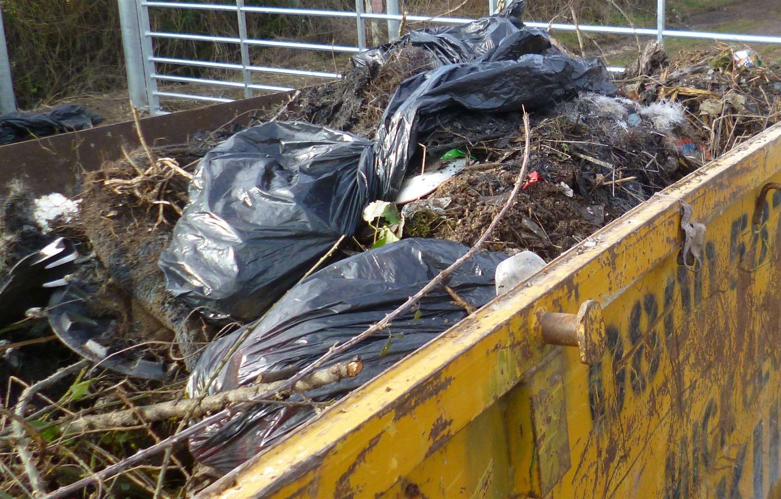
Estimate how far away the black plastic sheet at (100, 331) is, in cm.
178.0
